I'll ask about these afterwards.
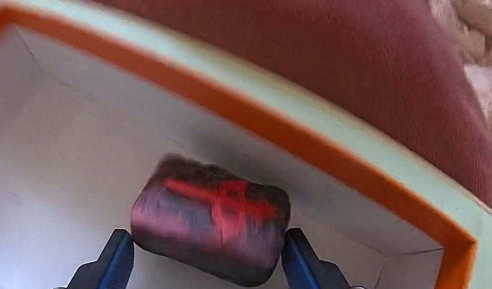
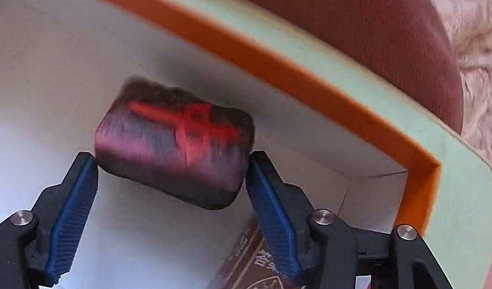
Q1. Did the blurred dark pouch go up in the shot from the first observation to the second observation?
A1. yes

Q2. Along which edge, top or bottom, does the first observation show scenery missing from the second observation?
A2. top

